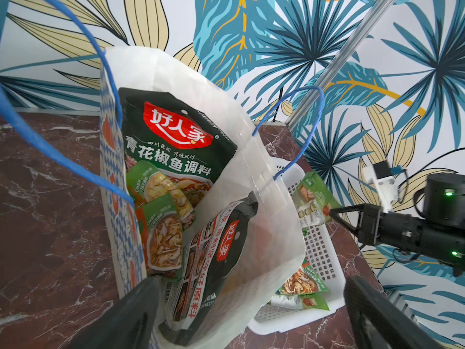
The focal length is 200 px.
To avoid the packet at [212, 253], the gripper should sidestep right.
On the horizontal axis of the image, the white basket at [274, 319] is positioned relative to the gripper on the right.
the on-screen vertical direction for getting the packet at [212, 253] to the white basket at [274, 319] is down
